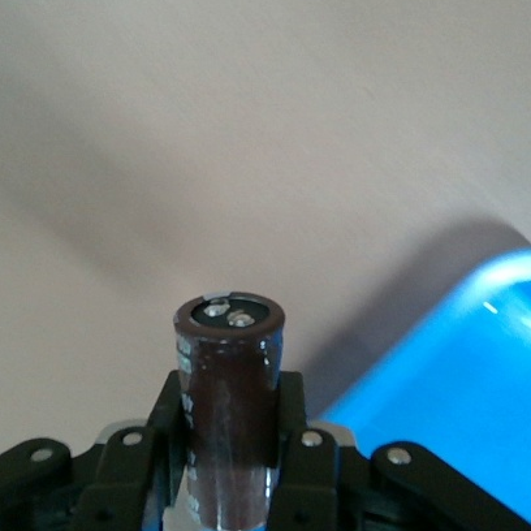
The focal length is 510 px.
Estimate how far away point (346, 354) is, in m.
0.27
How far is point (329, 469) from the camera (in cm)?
10.6
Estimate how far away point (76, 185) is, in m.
0.24
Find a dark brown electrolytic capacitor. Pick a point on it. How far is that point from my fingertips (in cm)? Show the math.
Where the fingertips would meet: at (234, 418), depth ≈ 16.4 cm
Dark brown electrolytic capacitor: at (228, 332), depth ≈ 12.3 cm
Ahead = object depth - fingertip depth = 12.3 - 16.4 = -4.1 cm
Right of the fingertips ≈ 0.1 cm
Down from the fingertips ≈ -3.7 cm
Straight-line distance = sqrt(ahead^2 + right^2 + down^2) = sqrt((-4.1)^2 + 0.1^2 + (-3.7)^2) = 5.5 cm
